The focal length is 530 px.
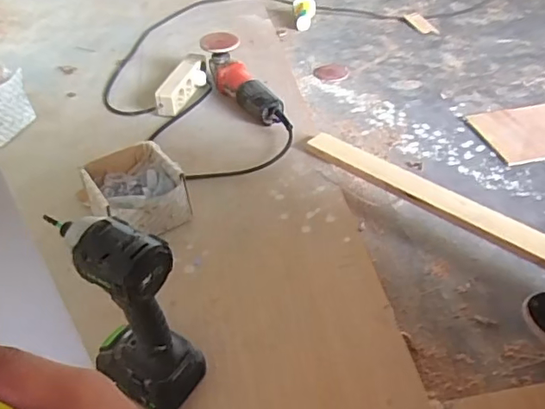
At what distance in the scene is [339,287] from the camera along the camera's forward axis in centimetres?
73.6

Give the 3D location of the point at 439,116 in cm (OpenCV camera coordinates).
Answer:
(38.2, -20.0, 120.6)

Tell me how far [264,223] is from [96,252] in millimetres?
387

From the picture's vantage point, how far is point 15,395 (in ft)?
0.679

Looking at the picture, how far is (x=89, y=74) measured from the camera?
129.5 centimetres

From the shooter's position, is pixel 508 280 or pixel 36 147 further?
pixel 36 147

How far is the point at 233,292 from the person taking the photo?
0.734 meters

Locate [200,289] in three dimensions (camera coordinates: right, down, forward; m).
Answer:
(-0.100, 0.118, 0.735)

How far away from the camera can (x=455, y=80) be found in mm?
1325

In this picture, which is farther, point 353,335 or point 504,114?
point 504,114

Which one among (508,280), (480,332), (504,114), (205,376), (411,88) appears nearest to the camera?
(205,376)

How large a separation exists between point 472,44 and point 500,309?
94.4 centimetres

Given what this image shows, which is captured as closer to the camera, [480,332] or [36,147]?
[480,332]

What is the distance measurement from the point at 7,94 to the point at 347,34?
0.970 m

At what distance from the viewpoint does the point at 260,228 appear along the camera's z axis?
83.6 cm

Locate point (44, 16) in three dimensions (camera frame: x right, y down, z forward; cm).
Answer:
(-71.4, -58.7, 165.1)

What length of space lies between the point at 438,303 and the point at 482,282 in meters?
0.095

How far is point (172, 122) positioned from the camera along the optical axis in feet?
3.573

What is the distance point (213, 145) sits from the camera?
3.364 ft

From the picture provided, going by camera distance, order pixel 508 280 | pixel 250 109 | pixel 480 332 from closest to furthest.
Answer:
pixel 480 332
pixel 508 280
pixel 250 109

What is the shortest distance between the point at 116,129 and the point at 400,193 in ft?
1.900

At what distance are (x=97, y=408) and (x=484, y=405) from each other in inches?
19.96

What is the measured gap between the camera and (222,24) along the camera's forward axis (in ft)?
5.292
